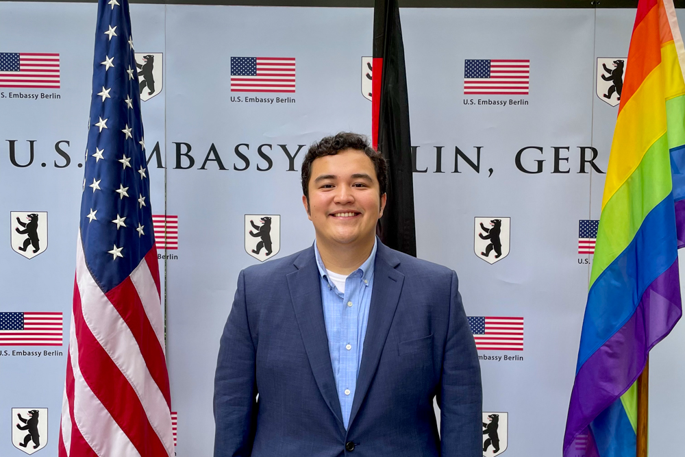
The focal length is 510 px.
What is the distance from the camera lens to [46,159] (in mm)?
2438

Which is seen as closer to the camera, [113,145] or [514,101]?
[113,145]

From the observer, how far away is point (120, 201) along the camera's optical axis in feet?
6.27

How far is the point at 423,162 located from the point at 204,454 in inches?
69.8

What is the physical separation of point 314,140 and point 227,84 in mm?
491

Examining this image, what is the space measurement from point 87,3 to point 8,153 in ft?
2.65

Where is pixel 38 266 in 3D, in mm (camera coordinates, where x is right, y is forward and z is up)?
(-1456, 2447, -181)

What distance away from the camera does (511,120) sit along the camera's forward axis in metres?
2.45

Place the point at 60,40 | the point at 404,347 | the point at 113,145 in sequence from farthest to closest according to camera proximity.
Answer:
the point at 60,40
the point at 113,145
the point at 404,347

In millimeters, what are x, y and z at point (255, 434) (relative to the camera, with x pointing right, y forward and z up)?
(-251, 1466, -592)

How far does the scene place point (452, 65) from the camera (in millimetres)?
2457

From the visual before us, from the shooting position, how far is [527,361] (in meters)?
2.50

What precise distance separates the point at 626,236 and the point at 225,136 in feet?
5.78

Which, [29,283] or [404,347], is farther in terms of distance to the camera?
[29,283]

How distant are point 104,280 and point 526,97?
79.3 inches

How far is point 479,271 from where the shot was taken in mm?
2480

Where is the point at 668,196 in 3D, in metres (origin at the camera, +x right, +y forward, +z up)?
(1.10, 1.73, 0.11)

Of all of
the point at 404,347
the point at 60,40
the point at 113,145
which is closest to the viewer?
the point at 404,347

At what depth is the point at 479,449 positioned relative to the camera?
4.71 ft

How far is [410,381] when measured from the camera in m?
1.36

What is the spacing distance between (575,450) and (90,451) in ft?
5.81

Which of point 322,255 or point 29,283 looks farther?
point 29,283

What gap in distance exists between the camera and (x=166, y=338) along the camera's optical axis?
2.47m
